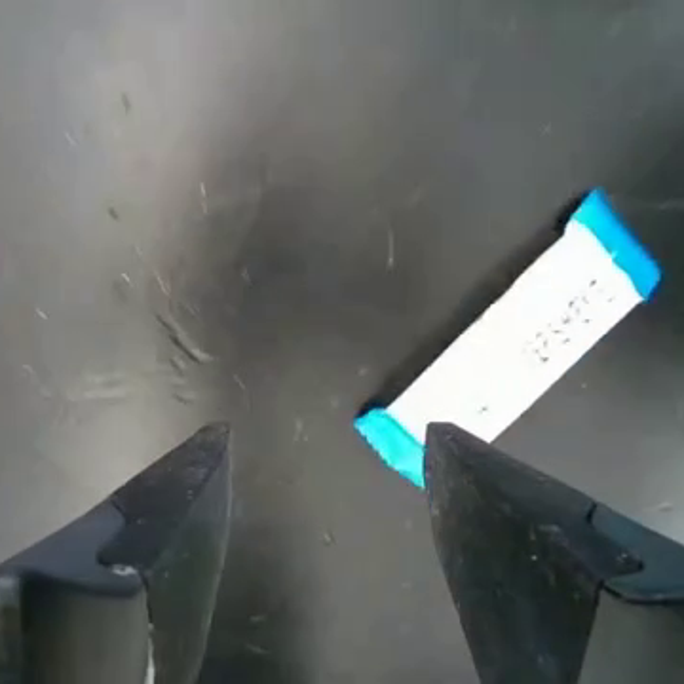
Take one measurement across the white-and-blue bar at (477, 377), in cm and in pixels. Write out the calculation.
Actual size ≈ 9.8 cm
Endpoints: (387, 465), (630, 230)
Apparent size = √((630 − 387)² + (465 − 230)²) = 338 px
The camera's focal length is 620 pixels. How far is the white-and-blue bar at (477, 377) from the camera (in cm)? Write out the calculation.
Depth = focal length × actual size ÷ apparent size = 620 × 9.8 ÷ 338 = 18.0 cm
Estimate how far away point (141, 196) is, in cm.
17.1
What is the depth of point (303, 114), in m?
0.17
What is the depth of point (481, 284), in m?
0.18
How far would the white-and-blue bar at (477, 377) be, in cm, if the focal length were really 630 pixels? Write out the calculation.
Depth = focal length × actual size ÷ apparent size = 630 × 9.8 ÷ 338 = 18.3 cm
